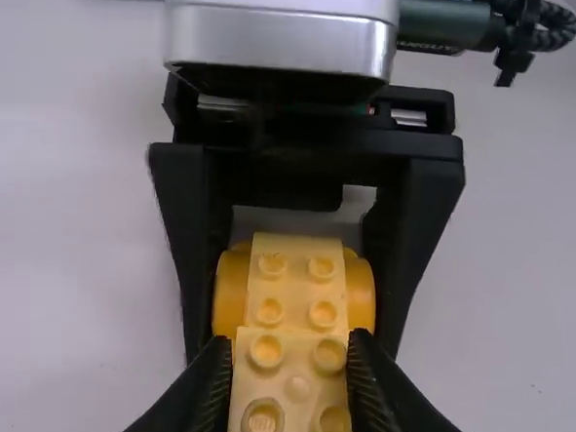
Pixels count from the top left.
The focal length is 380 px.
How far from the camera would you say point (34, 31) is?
~287 millimeters
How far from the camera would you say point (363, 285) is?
~129 millimeters
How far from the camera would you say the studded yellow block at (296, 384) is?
~98 millimeters
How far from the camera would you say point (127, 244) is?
~175 millimeters
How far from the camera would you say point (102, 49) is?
~278 millimeters
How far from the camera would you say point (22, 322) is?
~150 millimeters
